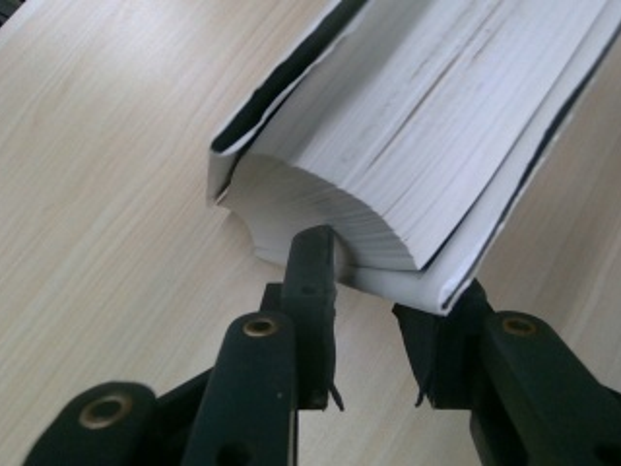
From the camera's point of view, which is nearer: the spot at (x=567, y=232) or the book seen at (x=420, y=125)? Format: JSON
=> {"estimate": "book seen at (x=420, y=125)"}
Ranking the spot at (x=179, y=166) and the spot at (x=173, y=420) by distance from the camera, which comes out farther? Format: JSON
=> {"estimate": "spot at (x=179, y=166)"}
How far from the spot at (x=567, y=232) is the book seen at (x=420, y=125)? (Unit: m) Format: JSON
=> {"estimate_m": 0.200}
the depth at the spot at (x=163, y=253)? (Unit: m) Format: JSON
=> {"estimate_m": 0.278}
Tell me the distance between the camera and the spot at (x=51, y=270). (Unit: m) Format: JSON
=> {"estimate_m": 0.290}
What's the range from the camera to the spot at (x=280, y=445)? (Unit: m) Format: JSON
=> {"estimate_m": 0.049}
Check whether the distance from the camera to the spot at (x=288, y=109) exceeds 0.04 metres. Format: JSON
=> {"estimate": true}
